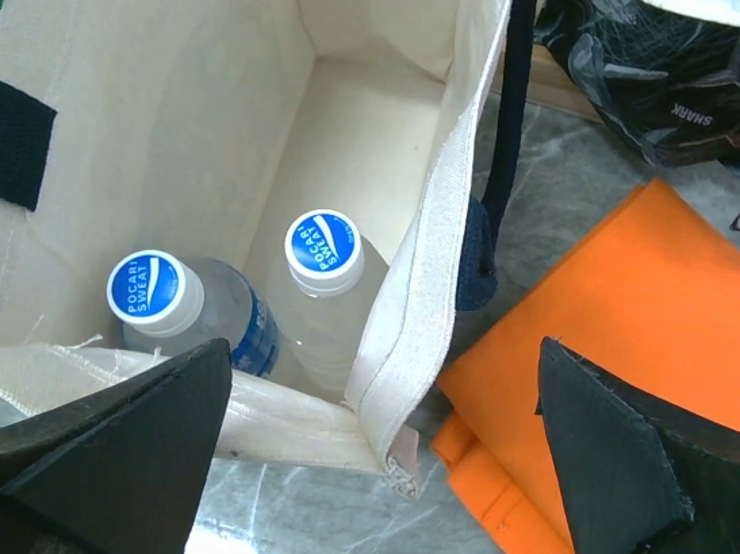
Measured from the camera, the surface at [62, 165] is 196mm away.
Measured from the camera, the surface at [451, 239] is 167mm away.
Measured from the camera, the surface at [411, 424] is 384mm away.
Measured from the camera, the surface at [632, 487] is 81mm away.
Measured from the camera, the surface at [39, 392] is 150mm away.
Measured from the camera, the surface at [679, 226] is 392mm away.
